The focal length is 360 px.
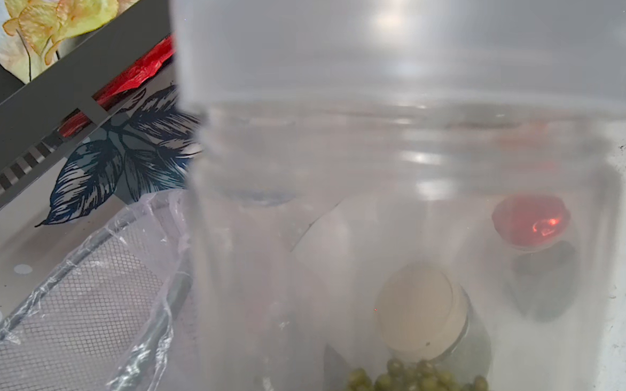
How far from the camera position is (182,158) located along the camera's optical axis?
0.609 m

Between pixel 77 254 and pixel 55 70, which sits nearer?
pixel 77 254

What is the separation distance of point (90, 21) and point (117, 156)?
20.6 centimetres

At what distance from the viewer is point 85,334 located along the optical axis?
13.62 inches

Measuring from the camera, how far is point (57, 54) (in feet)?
1.316

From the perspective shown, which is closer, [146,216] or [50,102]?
[146,216]

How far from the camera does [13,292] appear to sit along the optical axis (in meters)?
0.530

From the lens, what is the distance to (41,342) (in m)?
0.330

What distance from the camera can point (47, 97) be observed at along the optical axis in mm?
377

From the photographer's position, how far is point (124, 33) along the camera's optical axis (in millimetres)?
395

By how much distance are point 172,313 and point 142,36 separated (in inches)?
12.37

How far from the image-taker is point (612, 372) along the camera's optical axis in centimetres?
25.2

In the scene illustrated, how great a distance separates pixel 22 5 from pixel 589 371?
2.016 ft

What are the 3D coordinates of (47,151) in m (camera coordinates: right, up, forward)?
(-0.240, 0.036, 0.392)

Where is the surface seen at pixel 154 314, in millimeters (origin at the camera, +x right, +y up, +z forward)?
(-71, -53, 179)

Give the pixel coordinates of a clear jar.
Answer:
(401, 245)

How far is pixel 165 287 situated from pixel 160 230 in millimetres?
135

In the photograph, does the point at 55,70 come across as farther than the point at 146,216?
Yes
